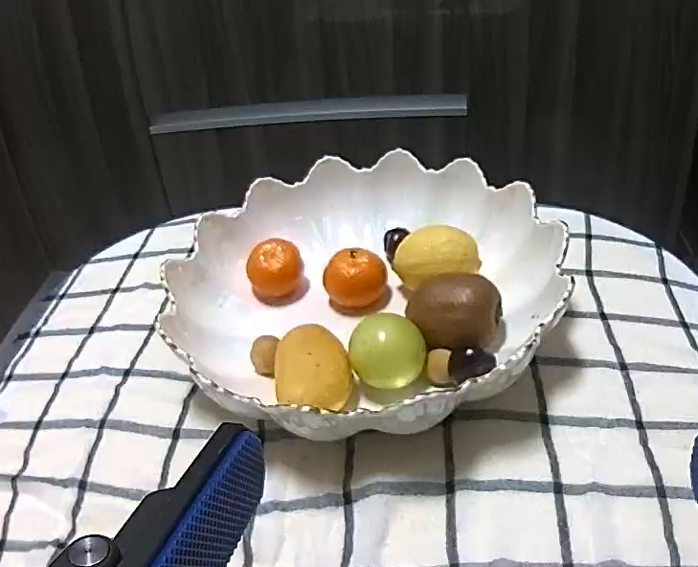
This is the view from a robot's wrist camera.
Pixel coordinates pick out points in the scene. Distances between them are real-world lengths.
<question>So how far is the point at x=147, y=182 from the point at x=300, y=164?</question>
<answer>Estimated: 32.5 centimetres.</answer>
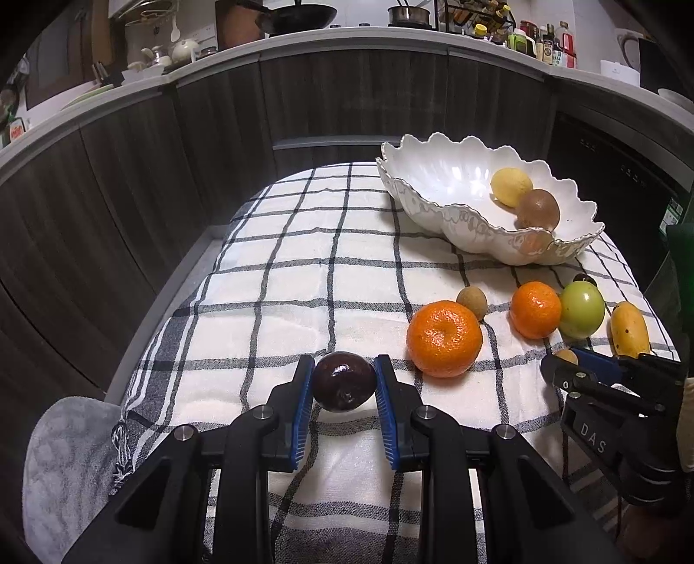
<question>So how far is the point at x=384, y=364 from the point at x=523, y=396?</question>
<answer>Estimated: 11.7 centimetres.</answer>
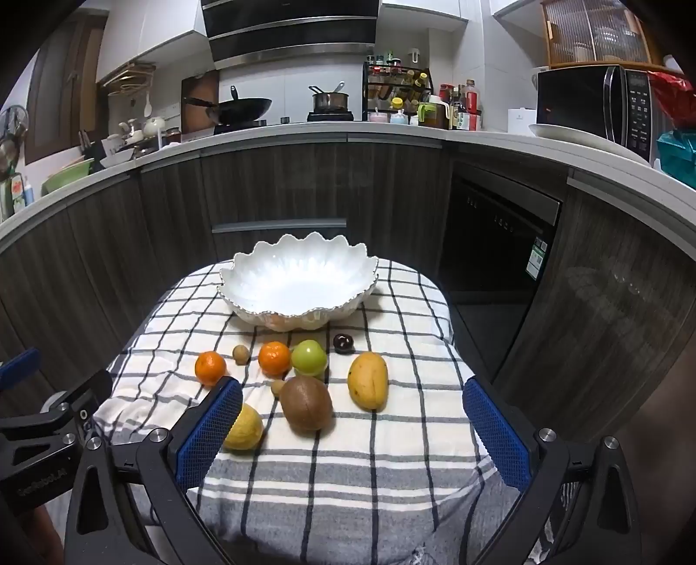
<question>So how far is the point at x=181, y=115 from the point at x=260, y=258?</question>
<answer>Estimated: 146.5 centimetres.</answer>
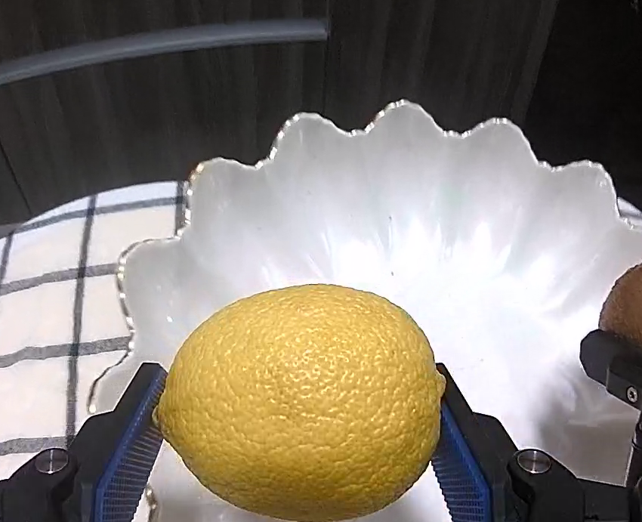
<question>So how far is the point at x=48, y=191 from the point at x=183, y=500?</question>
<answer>Estimated: 81.8 centimetres.</answer>
